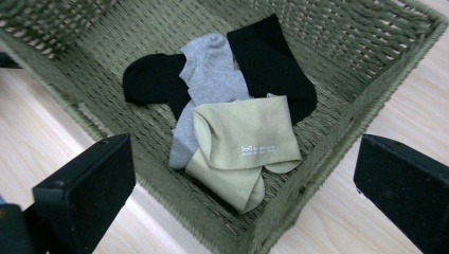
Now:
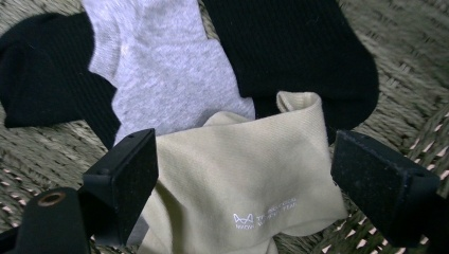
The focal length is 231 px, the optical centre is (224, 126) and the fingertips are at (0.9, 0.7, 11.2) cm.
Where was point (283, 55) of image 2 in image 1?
[270, 79]
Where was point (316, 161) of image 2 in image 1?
[285, 125]
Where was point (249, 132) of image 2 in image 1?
[252, 104]
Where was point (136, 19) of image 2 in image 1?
[204, 58]
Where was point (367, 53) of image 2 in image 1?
[311, 83]
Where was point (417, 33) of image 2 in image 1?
[333, 77]
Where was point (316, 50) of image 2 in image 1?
[286, 79]
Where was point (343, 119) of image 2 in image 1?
[299, 111]
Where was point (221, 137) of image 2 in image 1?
[239, 107]
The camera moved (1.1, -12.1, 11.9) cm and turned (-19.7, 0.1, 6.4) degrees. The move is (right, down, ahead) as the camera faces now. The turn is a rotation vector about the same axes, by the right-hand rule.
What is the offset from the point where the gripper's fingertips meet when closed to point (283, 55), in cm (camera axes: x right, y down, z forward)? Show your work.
In image 1: (270, 79)
Lens distortion: small
With the camera's turn undone = (270, 79) rotated by (19.7, -0.1, -6.4) degrees = (265, -20)
Shift in y = -20 - 55 = -75 px
Pixels from centre = -20 - 126 = -146 px
Depth = (focal length · move down - pixels from centre · move ahead) / shift = (231 · (-12.1) - (-146) · 11.9) / (-75) = (-2795.1 - (-1737.4)) / (-75) = -1057.7 / (-75) = 14.1 cm
Right of the camera = (x - centre x) · depth / focal length = (283 - 224) · 14.1 / 231 = 3.6 cm
Down from the camera = (y - centre y) · depth / focal length = (55 - 126) · 14.1 / 231 = -4.3 cm
Offset = (right, down, depth) - fingertips = (3.6, -4.3, 14.1) - (0.9, 0.7, 11.2) = (2.7, -5.0, 2.9) cm
Between the fingers? no
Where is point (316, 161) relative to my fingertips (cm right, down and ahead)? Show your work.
In image 1: (285, 125)
Lens distortion: small
With the camera's turn undone = (285, 125) rotated by (19.7, -0.1, -6.4) degrees = (284, 35)
Shift in y = 35 - 161 = -126 px
Pixels from centre = 35 - 126 = -91 px
Depth = (focal length · move down - pixels from centre · move ahead) / shift = (231 · (-12.1) - (-91) · 11.9) / (-126) = (-2795.1 - (-1082.9)) / (-126) = -1712.2 / (-126) = 13.6 cm
Right of the camera = (x - centre x) · depth / focal length = (316 - 224) · 13.6 / 231 = 5.4 cm
Down from the camera = (y - centre y) · depth / focal length = (161 - 126) · 13.6 / 231 = 2.1 cm
Offset = (right, down, depth) - fingertips = (5.4, 2.1, 13.6) - (0.9, 0.7, 11.2) = (4.5, 1.4, 2.4) cm
Between the fingers? no
